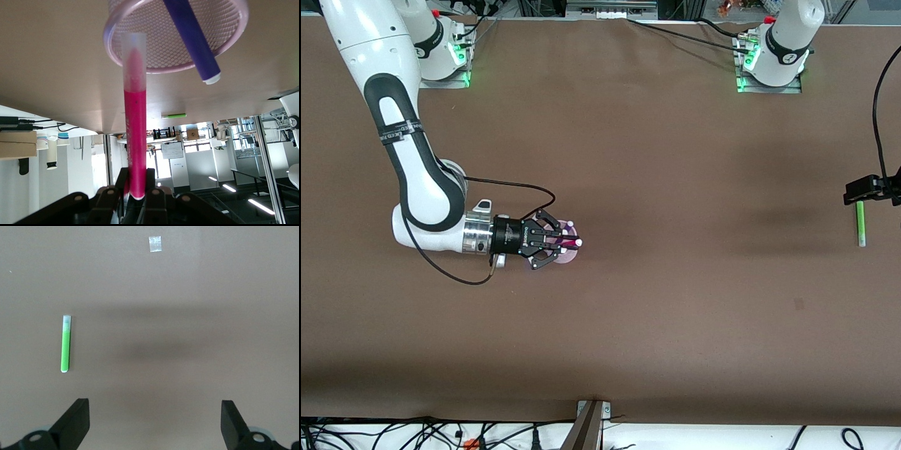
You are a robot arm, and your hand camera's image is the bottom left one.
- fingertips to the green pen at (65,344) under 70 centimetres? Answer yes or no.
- yes
